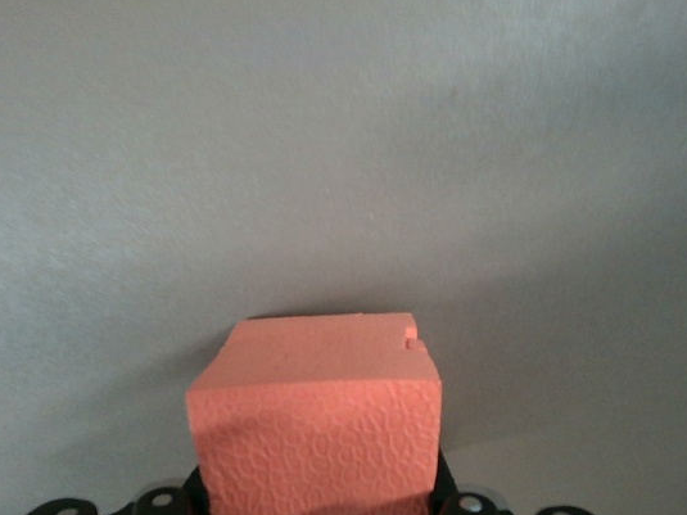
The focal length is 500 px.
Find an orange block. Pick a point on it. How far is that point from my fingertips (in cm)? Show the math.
Where the fingertips would meet: at (328, 475), depth ≈ 16.4 cm
Orange block: at (313, 412), depth ≈ 11.8 cm
Forward = object depth − fingertip depth = 11.8 − 16.4 = -4.6 cm
Right of the fingertips ≈ -0.1 cm
Down from the fingertips ≈ -3.2 cm
Straight-line distance = √(forward² + right² + down²) = √((-4.6)² + (-0.1)² + (-3.2)²) = 5.6 cm
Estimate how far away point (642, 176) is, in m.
0.163
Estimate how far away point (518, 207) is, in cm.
16.4
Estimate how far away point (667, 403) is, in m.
0.180
